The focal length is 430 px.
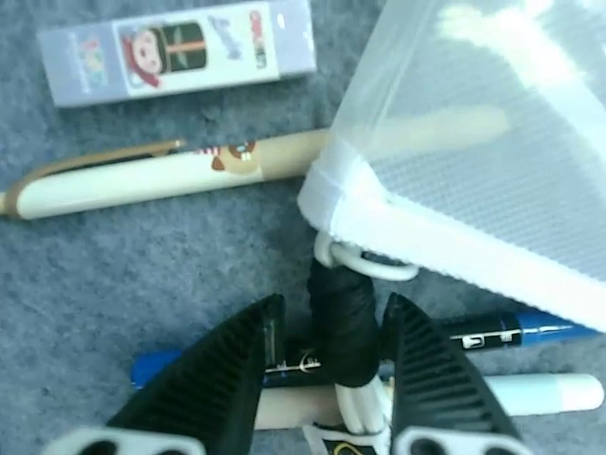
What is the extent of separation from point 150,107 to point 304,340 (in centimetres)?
8.0

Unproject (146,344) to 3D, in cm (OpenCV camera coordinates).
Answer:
(-5.3, 3.7, 13.5)

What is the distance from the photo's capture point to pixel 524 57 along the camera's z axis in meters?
0.111

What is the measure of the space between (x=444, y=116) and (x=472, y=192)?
2.3 cm

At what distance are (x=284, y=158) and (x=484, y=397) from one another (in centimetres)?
7.0

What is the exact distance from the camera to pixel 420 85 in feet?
0.364

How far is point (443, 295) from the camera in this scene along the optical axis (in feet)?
0.425

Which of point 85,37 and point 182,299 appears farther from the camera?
point 182,299

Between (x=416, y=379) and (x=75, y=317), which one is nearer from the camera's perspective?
(x=416, y=379)

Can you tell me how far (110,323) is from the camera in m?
0.132

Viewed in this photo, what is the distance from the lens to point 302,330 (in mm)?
133

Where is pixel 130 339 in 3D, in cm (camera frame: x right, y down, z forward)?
(-5.7, 3.5, 13.4)

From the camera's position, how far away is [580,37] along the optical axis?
0.110 m

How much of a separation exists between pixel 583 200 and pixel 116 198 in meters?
0.129

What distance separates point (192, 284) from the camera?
0.421 ft

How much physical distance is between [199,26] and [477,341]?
110 mm

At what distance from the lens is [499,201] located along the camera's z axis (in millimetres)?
122

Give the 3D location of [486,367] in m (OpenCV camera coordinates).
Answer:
(0.055, 0.045, 0.137)

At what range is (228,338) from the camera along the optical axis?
0.341 ft
